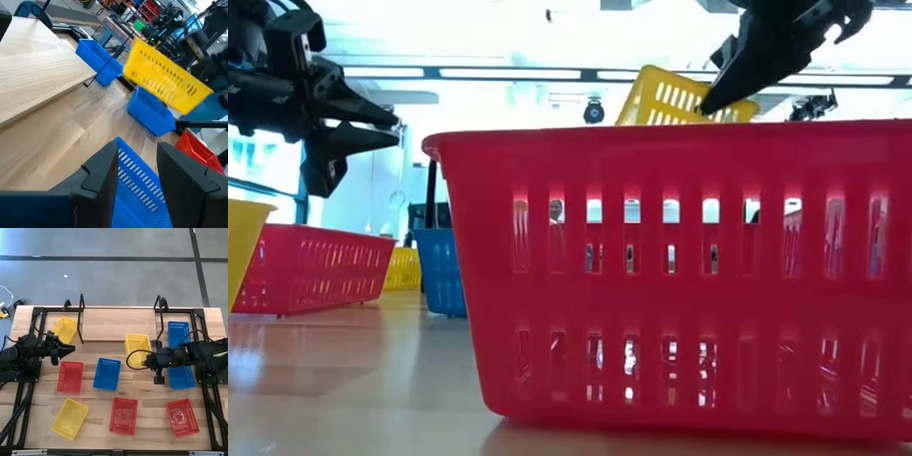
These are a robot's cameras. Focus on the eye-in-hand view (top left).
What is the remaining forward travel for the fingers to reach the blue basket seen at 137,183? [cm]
19.8 cm

